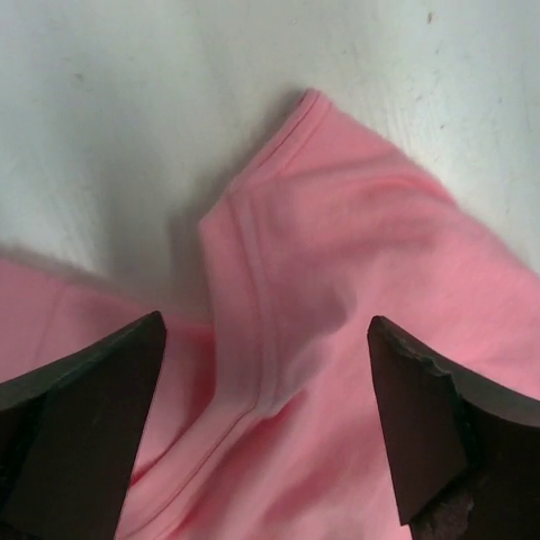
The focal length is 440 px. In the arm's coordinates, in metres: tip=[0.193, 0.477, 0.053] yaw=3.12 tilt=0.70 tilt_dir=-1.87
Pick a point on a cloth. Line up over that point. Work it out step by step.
Cloth: pixel (332, 235)
Where the gripper would land: (258, 314)
Error right in the picture ≈ 0.028 m
Error up in the picture ≈ 0.028 m
Picture right, in the arm's axes = (cos(yaw), sin(yaw)) = (cos(3.12), sin(3.12)) = (-1.000, 0.022)
Picture up, in the arm's axes = (-sin(yaw), cos(yaw)) = (-0.022, -1.000)
Move = error right × picture right + error up × picture up = 0.028 × (-1.000, 0.022) + 0.028 × (-0.022, -1.000) = (-0.029, -0.027) m
Target = tip + move = (0.193, 0.477) + (-0.029, -0.027) = (0.164, 0.450) m
Distance to move = √((-0.029)² + (-0.027)²) = 0.040 m
Lined up before moving (within 0.02 m)? 0.040 ≥ 0.02, so no
